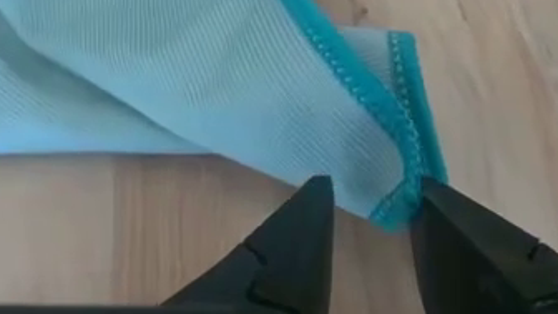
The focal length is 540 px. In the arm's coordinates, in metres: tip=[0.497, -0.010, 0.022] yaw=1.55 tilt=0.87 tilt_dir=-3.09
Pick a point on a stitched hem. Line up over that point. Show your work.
Stitched hem: at (406, 117)
Where the gripper would land: (371, 211)
Gap right in the picture ≈ 0.009 m
Gap up in the picture ≈ 0.018 m
Picture right, in the arm's axes = (cos(yaw), sin(yaw)) = (cos(1.55), sin(1.55)) = (0.021, 1.000)
Picture up, in the arm's axes = (-sin(yaw), cos(yaw)) = (-1.000, 0.021)
Move = gap right × picture right + gap up × picture up = 0.009 × (0.021, 1.000) + 0.018 × (-1.000, 0.021) = (-0.018, 0.009) m
Goal = tip + move = (0.497, -0.010) + (-0.018, 0.009) = (0.479, -0.001) m
Distance to move = √((-0.018)² + 0.009²) = 0.02012 m
Lined up before the move (within 0.02 m)? 0.02012 ≥ 0.02, so no
